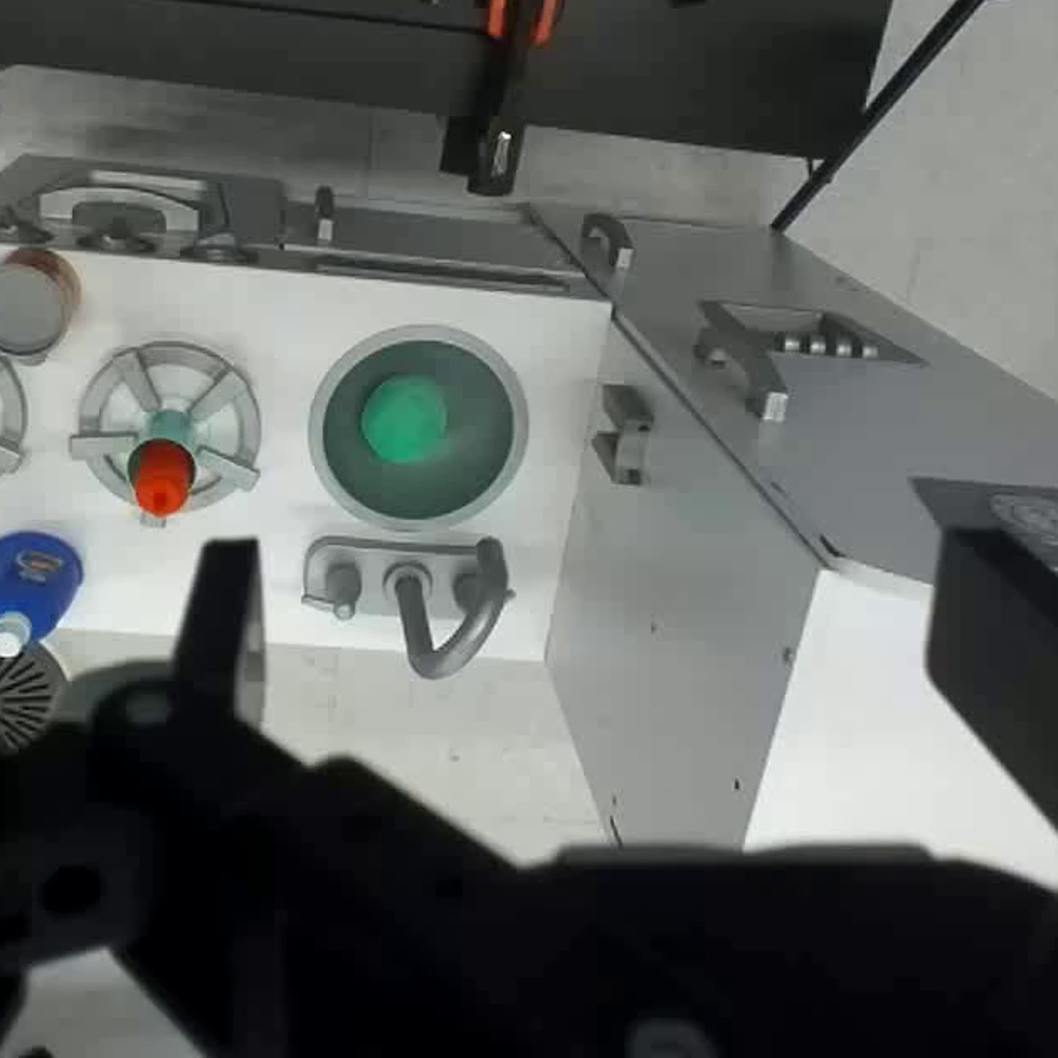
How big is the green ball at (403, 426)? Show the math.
Real size ≈ 6.8 cm
Edges: (403, 375), (403, 463)
Apparent size = 463 - 375 = 88 px
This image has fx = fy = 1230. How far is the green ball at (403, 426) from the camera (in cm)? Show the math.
Distance = focal length · real size / apparent size = 1230 · 6.8 / 88 = 95.0 cm
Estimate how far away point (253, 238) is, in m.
0.95
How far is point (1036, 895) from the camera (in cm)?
9.1
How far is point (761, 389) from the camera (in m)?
0.73
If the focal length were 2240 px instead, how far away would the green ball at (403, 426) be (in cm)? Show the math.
Distance = focal length · real size / apparent size = 2240 · 6.8 / 88 = 173.1 cm
